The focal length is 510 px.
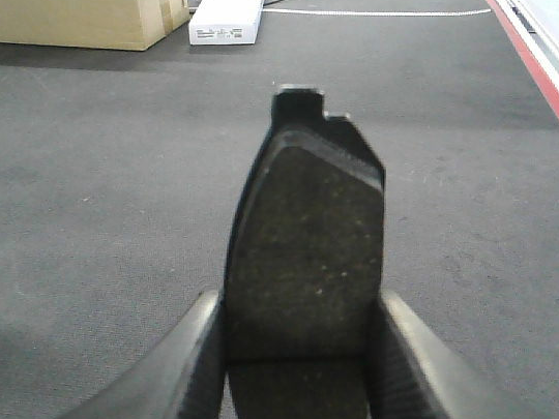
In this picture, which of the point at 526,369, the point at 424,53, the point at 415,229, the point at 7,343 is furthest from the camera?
the point at 424,53

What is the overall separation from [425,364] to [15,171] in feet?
2.31

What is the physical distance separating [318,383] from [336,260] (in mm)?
33

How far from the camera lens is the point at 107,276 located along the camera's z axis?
1.667 feet

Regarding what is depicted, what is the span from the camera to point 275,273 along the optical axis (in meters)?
0.12

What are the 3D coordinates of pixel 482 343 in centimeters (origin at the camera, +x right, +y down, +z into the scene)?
(16.7, 11.1, 42.0)

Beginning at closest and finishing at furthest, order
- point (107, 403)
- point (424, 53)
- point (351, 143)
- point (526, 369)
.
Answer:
1. point (107, 403)
2. point (351, 143)
3. point (526, 369)
4. point (424, 53)

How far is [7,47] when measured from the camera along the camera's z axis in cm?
111.9

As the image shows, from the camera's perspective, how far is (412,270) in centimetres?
49.5

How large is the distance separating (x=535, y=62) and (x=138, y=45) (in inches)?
30.79

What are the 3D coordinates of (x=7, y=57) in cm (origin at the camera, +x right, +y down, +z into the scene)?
(-55.7, -31.3, 106.9)

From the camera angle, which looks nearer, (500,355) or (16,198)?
(500,355)

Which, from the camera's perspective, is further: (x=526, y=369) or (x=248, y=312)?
(x=526, y=369)

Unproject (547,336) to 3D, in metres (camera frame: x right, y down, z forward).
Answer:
(0.222, 0.106, 0.422)

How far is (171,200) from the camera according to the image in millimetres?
613

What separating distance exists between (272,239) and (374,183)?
27mm

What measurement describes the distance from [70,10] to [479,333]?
1.00 meters

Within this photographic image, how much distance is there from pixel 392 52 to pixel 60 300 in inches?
31.54

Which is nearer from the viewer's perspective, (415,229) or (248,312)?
(248,312)

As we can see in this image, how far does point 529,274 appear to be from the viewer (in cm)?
48.3

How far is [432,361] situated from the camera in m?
0.09

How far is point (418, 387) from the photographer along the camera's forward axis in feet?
0.28

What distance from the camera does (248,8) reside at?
1148 millimetres
